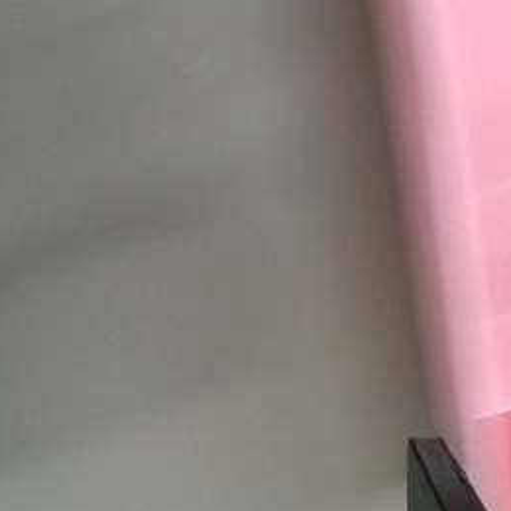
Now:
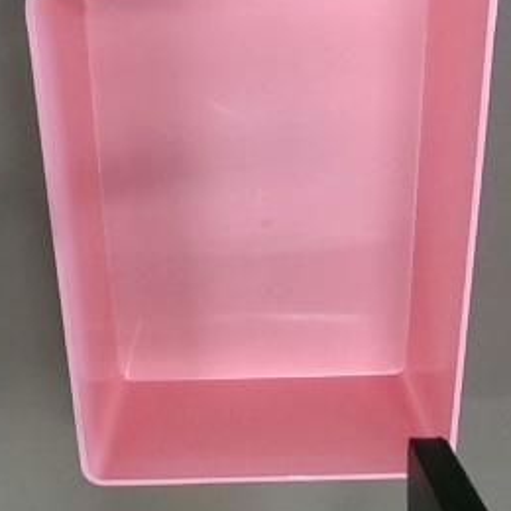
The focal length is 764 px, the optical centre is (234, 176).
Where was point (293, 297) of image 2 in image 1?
out of view
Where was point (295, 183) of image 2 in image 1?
out of view
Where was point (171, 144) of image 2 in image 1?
[505, 112]
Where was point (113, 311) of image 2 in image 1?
[445, 344]
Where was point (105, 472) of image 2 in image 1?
out of view
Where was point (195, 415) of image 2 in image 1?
out of view
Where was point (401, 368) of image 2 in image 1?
out of view
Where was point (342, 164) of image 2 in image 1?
out of view
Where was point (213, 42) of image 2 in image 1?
out of view
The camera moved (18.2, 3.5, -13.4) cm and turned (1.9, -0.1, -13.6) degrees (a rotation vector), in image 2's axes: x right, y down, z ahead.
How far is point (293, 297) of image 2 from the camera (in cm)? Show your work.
Match in image 1: out of view, so can't triangulate
Depth by eye ≈ 55.8 cm
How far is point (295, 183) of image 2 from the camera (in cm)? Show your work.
Match in image 1: out of view, so can't triangulate
Depth by eye ≈ 52.6 cm
